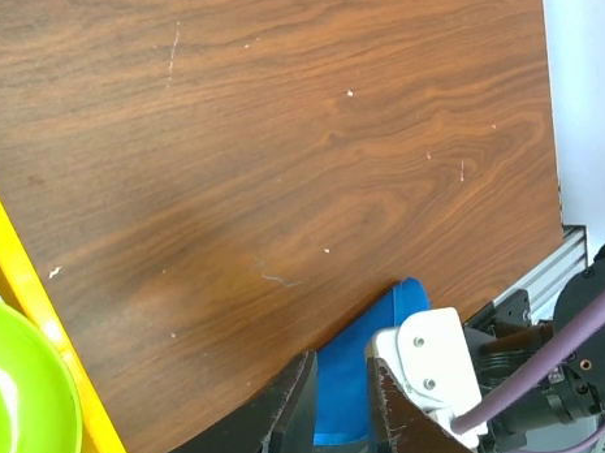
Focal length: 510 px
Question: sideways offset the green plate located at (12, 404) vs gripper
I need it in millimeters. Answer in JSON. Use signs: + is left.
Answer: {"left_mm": 161}

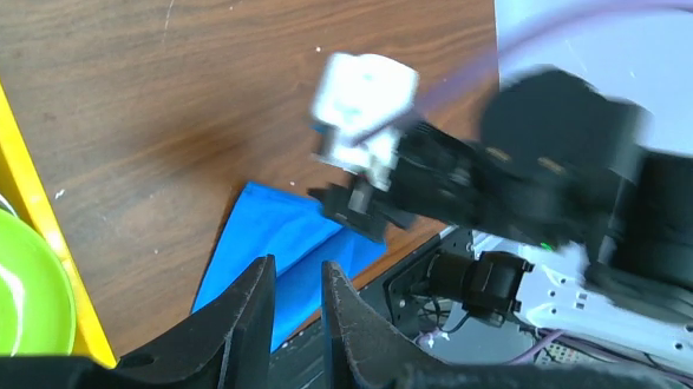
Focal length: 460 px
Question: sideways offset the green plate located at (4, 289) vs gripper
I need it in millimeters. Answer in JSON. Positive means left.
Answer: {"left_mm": 170}

